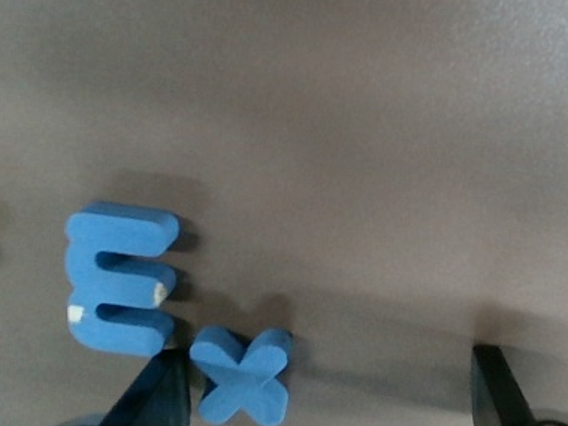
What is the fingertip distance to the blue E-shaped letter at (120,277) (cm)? 6.3 cm
